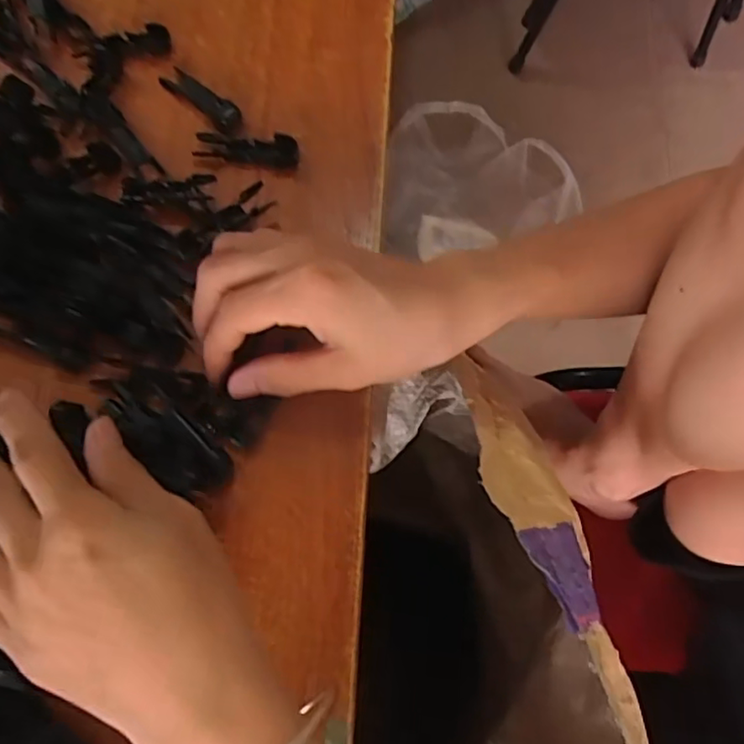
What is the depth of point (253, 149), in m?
0.33
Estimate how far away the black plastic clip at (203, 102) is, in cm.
34.4
